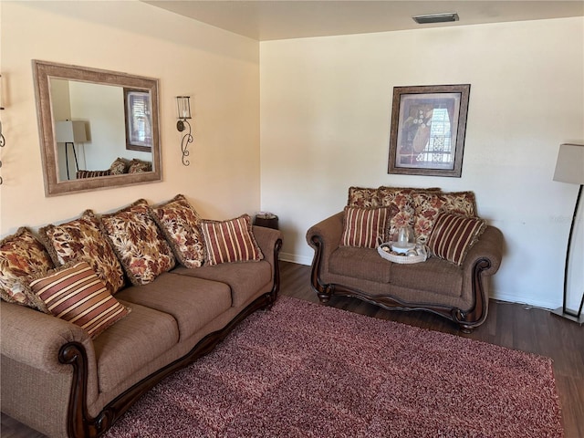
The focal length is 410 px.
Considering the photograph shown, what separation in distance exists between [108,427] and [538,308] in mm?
3536

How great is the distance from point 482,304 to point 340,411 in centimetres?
148

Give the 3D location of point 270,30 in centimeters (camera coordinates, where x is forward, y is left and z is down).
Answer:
(399, 21, -183)

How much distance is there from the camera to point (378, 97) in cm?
409

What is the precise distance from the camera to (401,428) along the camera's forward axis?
215 cm

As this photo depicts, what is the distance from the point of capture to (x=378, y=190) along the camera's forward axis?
13.3 feet

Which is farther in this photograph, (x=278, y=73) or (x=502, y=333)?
(x=278, y=73)

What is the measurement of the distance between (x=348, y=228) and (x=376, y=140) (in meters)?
1.02

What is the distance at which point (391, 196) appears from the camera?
3.95m

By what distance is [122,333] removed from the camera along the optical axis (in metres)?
2.17

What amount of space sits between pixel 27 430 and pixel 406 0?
355 cm

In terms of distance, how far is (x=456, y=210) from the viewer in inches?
145

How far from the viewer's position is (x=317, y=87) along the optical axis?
4363 mm

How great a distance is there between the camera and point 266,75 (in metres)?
4.60

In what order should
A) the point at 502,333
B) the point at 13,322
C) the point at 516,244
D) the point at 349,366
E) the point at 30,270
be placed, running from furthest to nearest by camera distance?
the point at 516,244, the point at 502,333, the point at 349,366, the point at 30,270, the point at 13,322

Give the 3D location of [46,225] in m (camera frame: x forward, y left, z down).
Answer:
(2.60, 1.56, 0.04)

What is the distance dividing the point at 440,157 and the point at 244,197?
2.10m

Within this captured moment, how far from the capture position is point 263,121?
473 cm

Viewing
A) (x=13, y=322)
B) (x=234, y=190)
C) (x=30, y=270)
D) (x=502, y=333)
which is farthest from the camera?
(x=234, y=190)

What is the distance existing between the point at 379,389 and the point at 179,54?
9.85ft

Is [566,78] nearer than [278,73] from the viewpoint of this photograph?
Yes

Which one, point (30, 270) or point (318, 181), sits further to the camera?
point (318, 181)

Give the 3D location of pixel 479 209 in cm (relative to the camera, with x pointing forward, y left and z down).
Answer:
(385, -176, -9)
